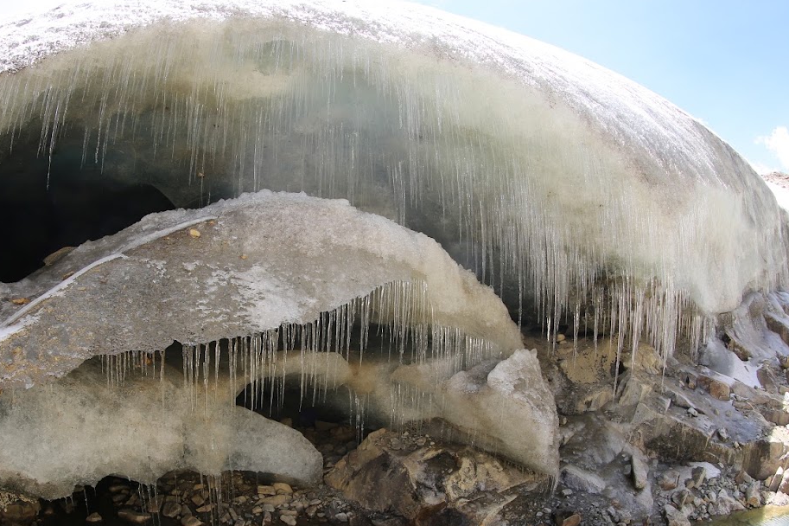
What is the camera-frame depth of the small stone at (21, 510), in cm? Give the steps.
Edges: (2, 513), (40, 508)
Physical size across the view: about 24.0 cm
Apparent size = sqrt((40 - 2)^2 + (513 - 508)^2) = 38 px
Focal length: about 730 px
Distance = focal length * physical size / apparent size = 730 * 24.0 / 38 = 461.1 cm
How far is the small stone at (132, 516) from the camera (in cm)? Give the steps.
Edges: (117, 512), (150, 519)
Physical size across the view: about 22.9 cm
Apparent size = sqrt((150 - 117)^2 + (519 - 512)^2) = 34 px
Distance = focal length * physical size / apparent size = 730 * 22.9 / 34 = 491.7 cm
